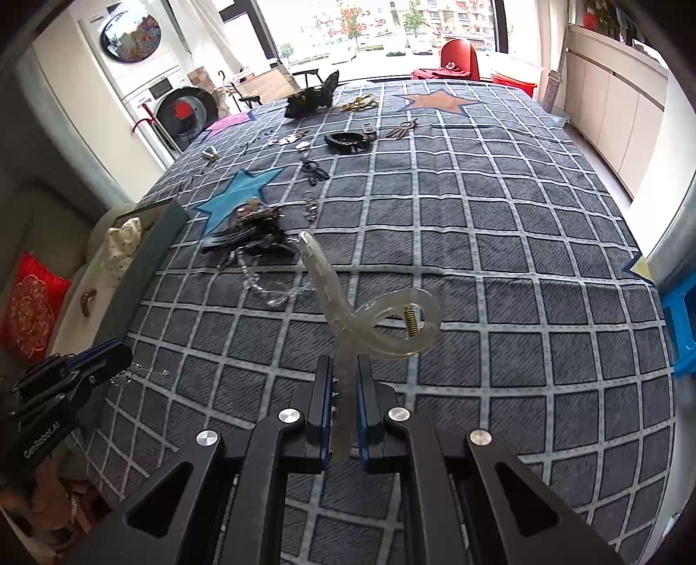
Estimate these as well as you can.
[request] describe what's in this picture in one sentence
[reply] a gripper holds a translucent hair clip over a dark checked cloth scattered with hair accessories, jewelry and star shapes, with a bright window at the far end.
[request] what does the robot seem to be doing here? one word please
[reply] tidying
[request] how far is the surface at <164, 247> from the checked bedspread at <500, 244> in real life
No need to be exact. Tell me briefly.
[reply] roughly 34 centimeters
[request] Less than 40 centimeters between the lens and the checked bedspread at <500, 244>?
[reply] Yes.
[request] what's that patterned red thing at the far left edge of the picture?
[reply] it's a red cushion with a decorative pattern on it.
